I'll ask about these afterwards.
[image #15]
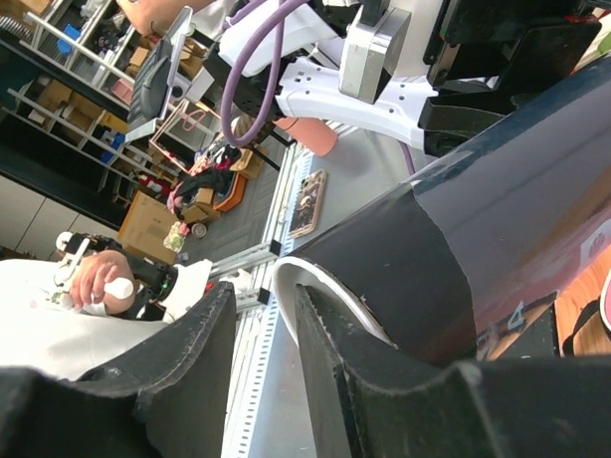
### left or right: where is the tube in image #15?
right

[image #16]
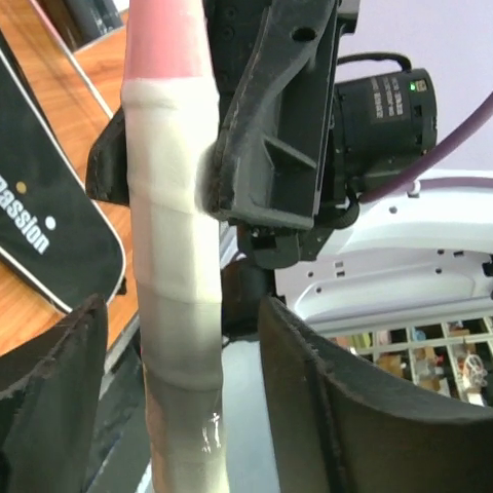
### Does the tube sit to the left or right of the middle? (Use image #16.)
left

